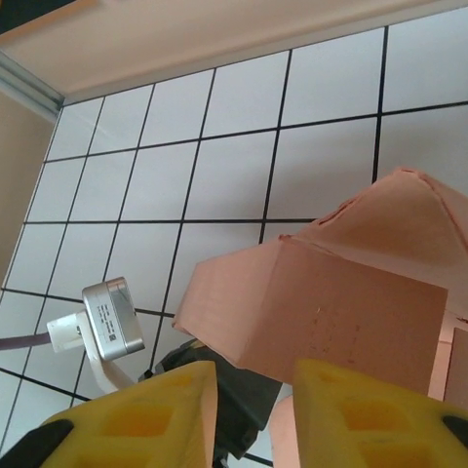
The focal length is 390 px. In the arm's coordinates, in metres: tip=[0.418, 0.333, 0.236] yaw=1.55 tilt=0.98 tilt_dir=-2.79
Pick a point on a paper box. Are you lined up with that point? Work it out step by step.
Paper box: at (323, 312)
Spot straight below the gripper: (402, 396)
Error right in the image ≈ 0.012 m (as if seen from straight overhead; perspective puts the point's pixel left of the landing spot)
Error up in the image ≈ 0.019 m
Image right, in the arm's axes = (cos(yaw), sin(yaw)) = (cos(1.55), sin(1.55)) = (0.021, 1.000)
Image up, in the arm's axes = (-sin(yaw), cos(yaw)) = (-1.000, 0.021)
Move = error right × image right + error up × image up = 0.012 × (0.021, 1.000) + 0.019 × (-1.000, 0.021) = (-0.019, 0.012) m
Goal = tip + move = (0.418, 0.333) + (-0.019, 0.012) = (0.399, 0.345) m
Length of the move = √((-0.019)² + 0.012²) = 0.022 m
Lined up (within 0.02 m)? 0.022 ≥ 0.02, so no
